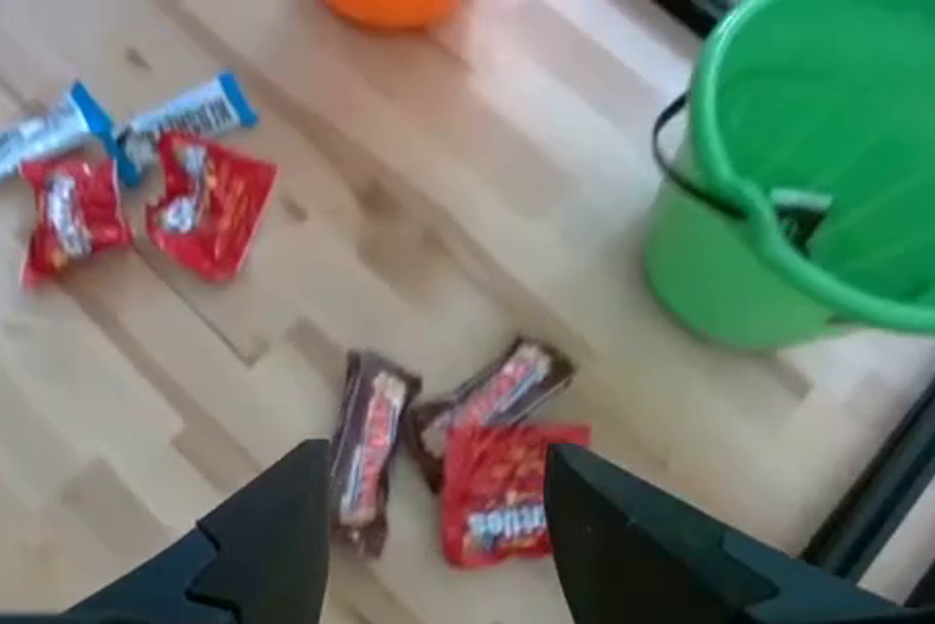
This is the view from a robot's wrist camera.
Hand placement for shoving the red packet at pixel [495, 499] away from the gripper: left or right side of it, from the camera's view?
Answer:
left
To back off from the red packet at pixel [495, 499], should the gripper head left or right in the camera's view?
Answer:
left
